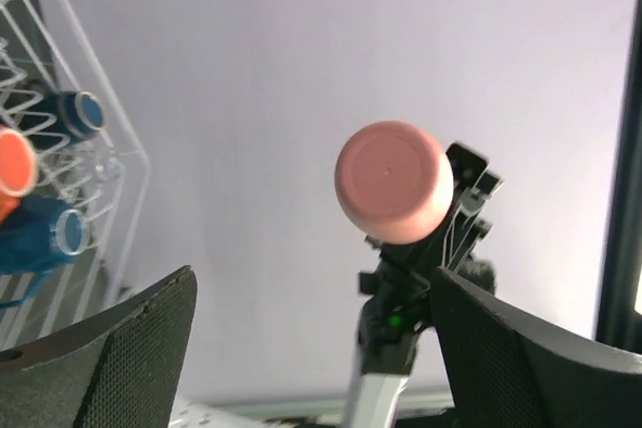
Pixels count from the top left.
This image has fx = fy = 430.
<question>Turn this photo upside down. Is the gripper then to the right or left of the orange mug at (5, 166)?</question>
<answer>left</answer>
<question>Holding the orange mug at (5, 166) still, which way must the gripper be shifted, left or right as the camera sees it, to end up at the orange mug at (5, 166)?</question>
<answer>left</answer>
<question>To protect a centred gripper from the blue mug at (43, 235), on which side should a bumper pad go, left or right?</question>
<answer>left</answer>
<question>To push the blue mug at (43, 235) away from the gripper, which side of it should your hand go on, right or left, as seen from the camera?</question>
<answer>right</answer>
